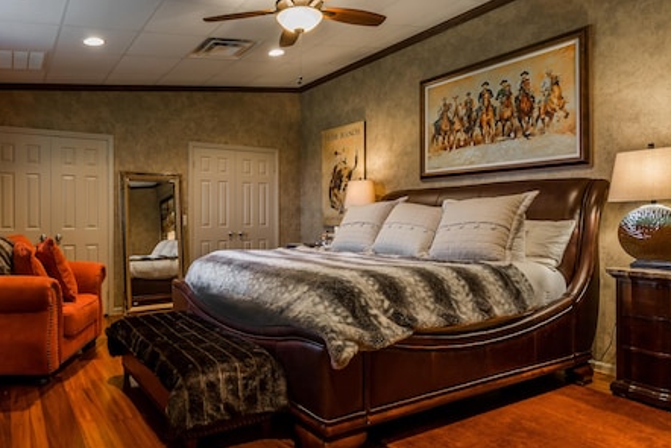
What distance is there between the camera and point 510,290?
3067mm

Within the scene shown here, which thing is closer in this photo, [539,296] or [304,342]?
[304,342]

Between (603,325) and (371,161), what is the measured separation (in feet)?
9.05

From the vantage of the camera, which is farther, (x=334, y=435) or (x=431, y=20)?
(x=431, y=20)

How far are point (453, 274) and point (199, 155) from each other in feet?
13.5

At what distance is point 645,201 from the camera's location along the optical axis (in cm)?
334

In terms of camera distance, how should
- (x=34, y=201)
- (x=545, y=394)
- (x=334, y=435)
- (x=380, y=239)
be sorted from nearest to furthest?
(x=334, y=435)
(x=545, y=394)
(x=380, y=239)
(x=34, y=201)

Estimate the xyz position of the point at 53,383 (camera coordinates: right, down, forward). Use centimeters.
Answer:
(-184, 105, 318)

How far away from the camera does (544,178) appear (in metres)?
4.02

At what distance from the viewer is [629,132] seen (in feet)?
11.6

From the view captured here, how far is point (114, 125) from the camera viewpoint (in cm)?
563

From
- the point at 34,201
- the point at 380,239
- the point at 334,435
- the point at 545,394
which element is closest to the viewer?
the point at 334,435

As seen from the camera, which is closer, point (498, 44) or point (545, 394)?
point (545, 394)

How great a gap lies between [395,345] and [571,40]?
2638 millimetres

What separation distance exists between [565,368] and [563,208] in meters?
1.04

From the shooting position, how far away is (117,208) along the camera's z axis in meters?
5.67

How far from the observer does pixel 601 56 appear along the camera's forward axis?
3654 mm

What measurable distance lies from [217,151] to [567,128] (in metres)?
3.94

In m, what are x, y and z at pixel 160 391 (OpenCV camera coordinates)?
(-0.87, 0.83, 2.46)

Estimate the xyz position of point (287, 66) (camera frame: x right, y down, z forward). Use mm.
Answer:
(-539, -1741, 5585)

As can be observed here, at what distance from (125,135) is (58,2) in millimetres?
2436

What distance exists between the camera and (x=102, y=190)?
18.3 ft

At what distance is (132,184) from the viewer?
5746mm
